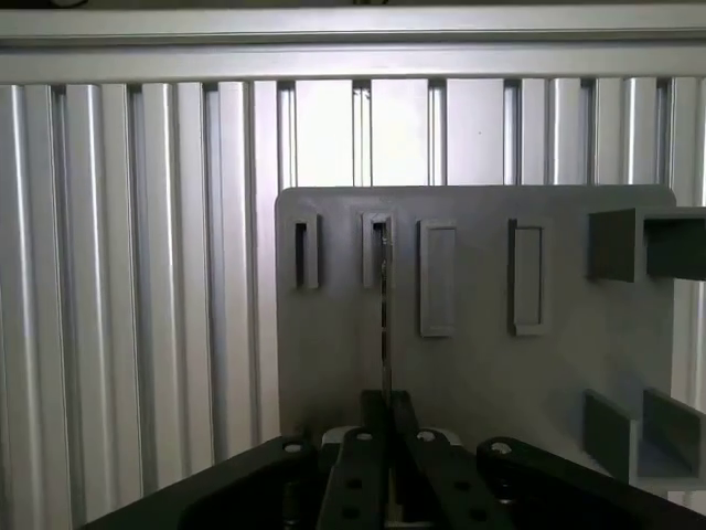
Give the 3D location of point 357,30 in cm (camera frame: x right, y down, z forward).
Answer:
(0.3, -12.4, 22.3)

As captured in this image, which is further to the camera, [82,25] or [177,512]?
[82,25]

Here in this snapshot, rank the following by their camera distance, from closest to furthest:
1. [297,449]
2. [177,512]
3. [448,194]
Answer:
1. [177,512]
2. [297,449]
3. [448,194]

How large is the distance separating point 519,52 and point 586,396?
0.184m

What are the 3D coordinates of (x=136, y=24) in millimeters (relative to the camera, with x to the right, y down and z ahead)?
(-112, -128, 223)

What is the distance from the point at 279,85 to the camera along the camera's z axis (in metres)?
0.229

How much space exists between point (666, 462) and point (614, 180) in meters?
0.142

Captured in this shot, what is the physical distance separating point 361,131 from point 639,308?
0.173m

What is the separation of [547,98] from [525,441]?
0.182 metres

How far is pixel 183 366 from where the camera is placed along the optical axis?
9.16 inches

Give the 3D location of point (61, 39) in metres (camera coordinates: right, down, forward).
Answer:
(-0.152, -0.121, 0.225)

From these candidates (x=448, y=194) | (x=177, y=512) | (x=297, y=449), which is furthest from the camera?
(x=448, y=194)

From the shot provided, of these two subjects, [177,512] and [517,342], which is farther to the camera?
[517,342]

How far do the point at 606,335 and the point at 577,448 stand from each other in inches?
2.45

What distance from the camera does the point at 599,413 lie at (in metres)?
0.213

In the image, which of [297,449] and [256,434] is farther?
[256,434]

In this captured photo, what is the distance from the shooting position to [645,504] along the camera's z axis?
0.078 metres

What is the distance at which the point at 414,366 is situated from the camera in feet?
0.742

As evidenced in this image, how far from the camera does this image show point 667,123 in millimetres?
229

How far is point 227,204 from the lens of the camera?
0.229 metres

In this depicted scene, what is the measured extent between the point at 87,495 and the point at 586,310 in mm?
286

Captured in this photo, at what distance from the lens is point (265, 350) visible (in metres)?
0.232

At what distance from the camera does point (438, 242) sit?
0.215 metres
